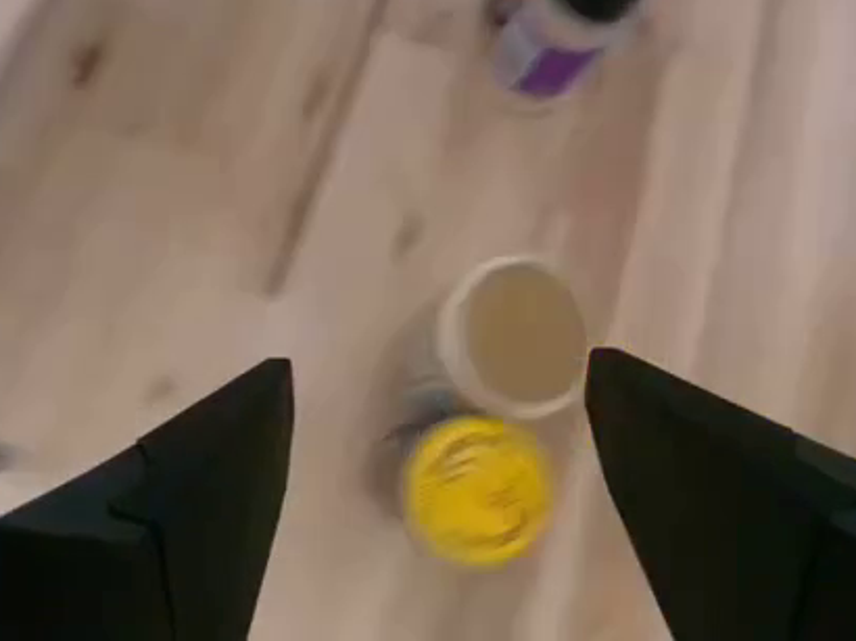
the yellow lid at x=479, y=475 width estimate: 50 mm
